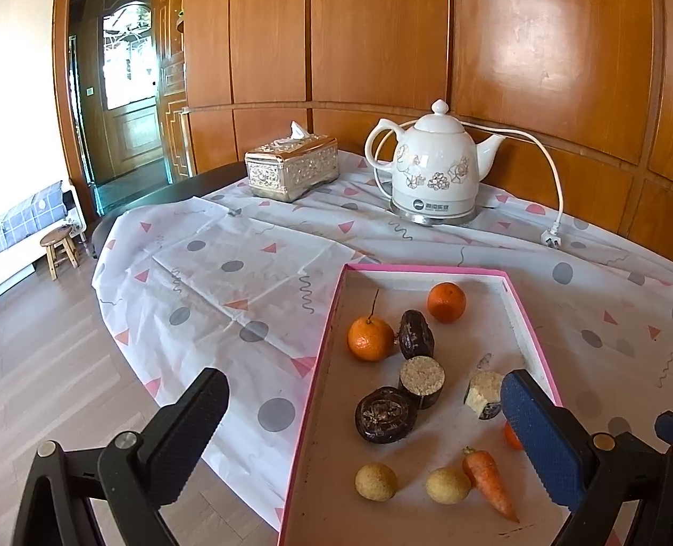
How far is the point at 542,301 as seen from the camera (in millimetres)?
335

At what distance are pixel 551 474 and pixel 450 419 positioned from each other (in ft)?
0.586

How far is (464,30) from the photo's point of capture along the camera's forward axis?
0.451 meters

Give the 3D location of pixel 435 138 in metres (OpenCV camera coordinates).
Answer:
(0.149, -0.208, 0.457)

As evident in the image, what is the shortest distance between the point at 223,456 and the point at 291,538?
10.6cm

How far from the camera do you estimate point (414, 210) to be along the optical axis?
0.518m

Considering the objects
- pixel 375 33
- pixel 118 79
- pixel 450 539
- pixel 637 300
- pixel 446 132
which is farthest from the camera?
pixel 118 79

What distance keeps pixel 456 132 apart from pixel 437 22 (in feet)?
0.868

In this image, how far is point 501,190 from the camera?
549 millimetres

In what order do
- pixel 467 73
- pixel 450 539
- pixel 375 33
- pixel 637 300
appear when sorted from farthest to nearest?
pixel 375 33, pixel 467 73, pixel 637 300, pixel 450 539

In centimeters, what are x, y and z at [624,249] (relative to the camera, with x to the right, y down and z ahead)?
(49.8, -4.2, 40.5)

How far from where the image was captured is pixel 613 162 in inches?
15.25

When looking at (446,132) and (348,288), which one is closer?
(348,288)

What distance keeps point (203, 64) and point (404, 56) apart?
865mm

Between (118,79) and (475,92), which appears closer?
(475,92)

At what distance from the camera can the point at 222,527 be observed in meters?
0.553

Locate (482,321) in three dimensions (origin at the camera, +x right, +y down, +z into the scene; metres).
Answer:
(0.151, 0.051, 0.314)

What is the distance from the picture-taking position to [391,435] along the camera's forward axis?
0.203 meters

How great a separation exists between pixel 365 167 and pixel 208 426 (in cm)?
70.8

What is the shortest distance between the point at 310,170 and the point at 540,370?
546 mm

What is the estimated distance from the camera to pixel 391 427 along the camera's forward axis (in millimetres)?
204

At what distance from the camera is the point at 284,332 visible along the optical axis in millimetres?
322

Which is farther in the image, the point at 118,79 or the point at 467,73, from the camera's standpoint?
the point at 118,79
